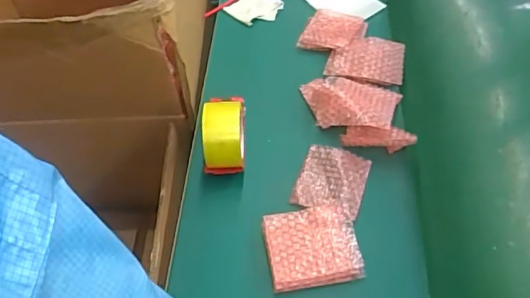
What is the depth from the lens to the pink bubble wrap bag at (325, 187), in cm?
74.6
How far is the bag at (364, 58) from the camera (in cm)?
87.9
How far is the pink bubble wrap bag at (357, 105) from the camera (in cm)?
81.4
